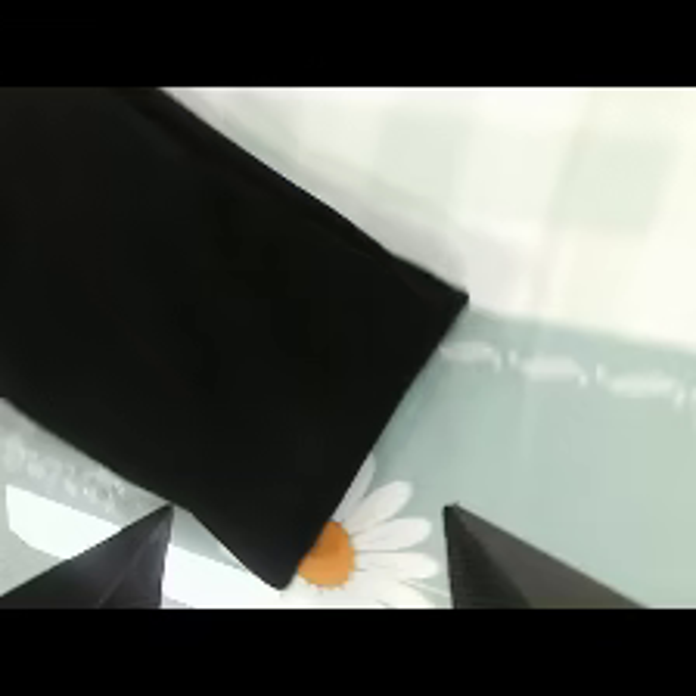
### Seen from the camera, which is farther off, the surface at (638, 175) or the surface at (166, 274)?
The surface at (166, 274).

